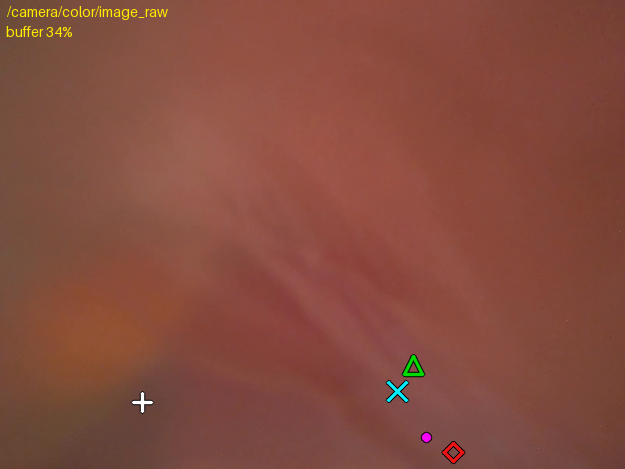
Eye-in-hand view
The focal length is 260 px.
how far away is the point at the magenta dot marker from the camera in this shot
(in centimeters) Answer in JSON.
{"result_cm": 5.2}
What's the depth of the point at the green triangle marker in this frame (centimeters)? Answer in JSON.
{"result_cm": 5.7}
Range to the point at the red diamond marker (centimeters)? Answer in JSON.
{"result_cm": 5.4}
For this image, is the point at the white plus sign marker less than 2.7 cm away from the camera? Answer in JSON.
{"result": false}
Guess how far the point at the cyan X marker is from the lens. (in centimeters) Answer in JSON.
{"result_cm": 5.3}
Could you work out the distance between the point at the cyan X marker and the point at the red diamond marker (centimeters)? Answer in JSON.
{"result_cm": 1.5}
